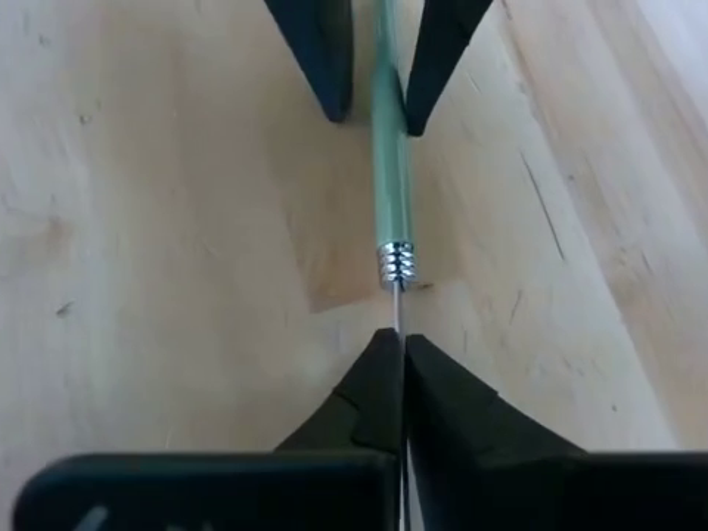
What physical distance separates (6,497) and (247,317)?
0.042 m

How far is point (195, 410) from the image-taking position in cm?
7.5

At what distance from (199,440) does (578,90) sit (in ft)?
0.349

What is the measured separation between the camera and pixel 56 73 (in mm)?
80

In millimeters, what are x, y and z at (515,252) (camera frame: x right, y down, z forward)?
(32, -2, 95)

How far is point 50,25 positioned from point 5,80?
12mm

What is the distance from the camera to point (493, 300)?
0.299 ft

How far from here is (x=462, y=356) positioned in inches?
3.44

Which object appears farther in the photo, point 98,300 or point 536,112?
point 536,112

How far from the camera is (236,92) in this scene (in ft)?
0.289

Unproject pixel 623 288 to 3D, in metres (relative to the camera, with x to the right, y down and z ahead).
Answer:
(0.057, 0.005, 0.100)

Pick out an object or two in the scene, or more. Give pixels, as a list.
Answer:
- ribbed metal collar [396, 266]

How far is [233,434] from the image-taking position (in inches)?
2.97

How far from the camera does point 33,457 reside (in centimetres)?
6.8

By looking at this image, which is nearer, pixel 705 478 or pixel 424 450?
pixel 705 478

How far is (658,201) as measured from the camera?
0.107m

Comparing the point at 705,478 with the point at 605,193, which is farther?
the point at 605,193

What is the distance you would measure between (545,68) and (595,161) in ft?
0.078
